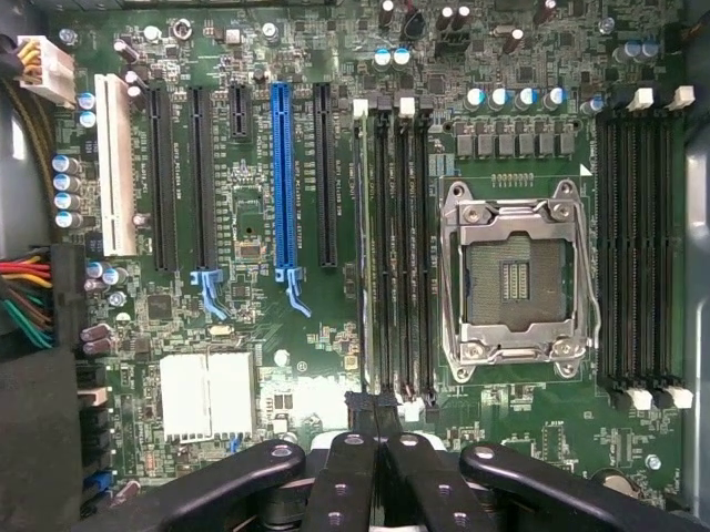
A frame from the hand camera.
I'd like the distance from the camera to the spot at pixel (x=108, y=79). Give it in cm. 20.4 centimetres.
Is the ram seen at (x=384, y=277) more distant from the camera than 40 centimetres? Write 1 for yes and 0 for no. 0
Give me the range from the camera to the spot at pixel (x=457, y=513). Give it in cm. 7.6 centimetres or so.
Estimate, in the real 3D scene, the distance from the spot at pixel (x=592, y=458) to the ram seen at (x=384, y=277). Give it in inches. approx 5.9 inches
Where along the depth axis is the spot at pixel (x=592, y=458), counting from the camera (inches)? 9.1 inches.
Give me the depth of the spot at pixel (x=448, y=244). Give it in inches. Maybe 8.8 inches.
